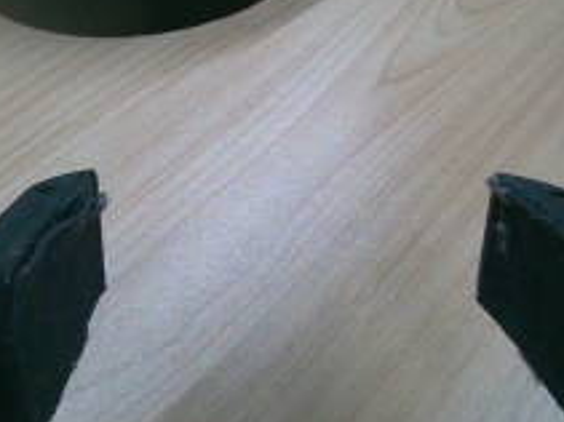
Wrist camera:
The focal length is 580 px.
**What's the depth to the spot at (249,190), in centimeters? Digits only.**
15.5

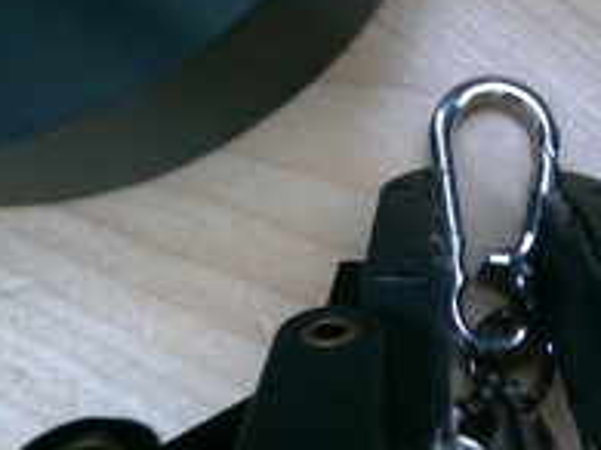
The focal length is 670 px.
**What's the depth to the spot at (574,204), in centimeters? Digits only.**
8.3

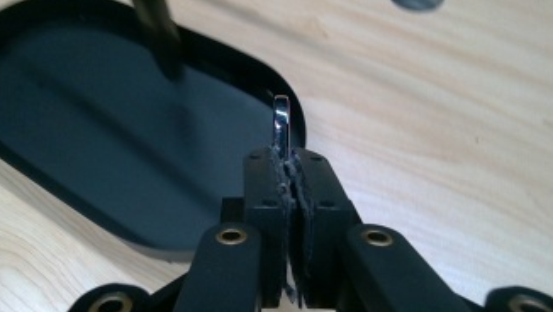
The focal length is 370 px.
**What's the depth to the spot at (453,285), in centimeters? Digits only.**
21.9

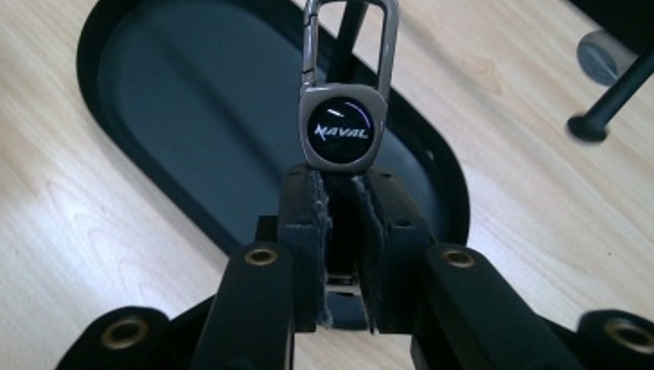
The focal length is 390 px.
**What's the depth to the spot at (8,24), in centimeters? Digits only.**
27.2

